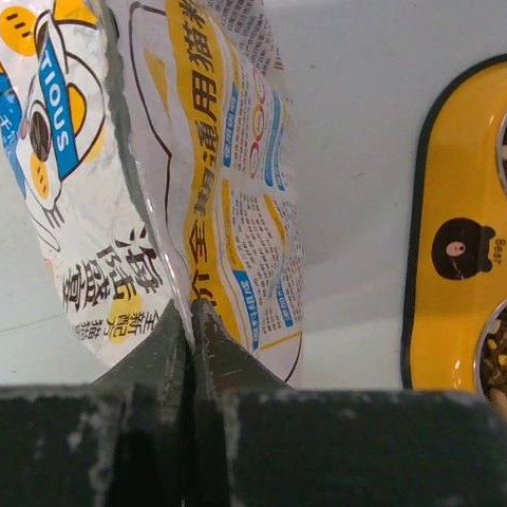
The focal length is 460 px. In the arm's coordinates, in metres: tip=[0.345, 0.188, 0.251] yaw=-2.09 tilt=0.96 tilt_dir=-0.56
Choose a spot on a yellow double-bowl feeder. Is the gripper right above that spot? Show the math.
Yellow double-bowl feeder: at (469, 254)
Spot straight below the gripper: (179, 296)
Gap right in the picture ≈ 0.231 m
Gap up in the picture ≈ 0.031 m
Picture right, in the arm's axes = (cos(yaw), sin(yaw)) = (cos(-2.09), sin(-2.09)) = (-0.496, -0.868)
Picture up, in the arm's axes = (-sin(yaw), cos(yaw)) = (0.868, -0.496)
Move = gap right · picture right + gap up · picture up = 0.231 · (-0.496, -0.868) + 0.031 · (0.868, -0.496) = (-0.088, -0.216) m
New position = tip + move = (0.345, 0.188) + (-0.088, -0.216) = (0.257, -0.028) m
Distance to move = √((-0.088)² + (-0.216)²) = 0.233 m
Lined up (within 0.02 m)? 0.233 ≥ 0.02, so no
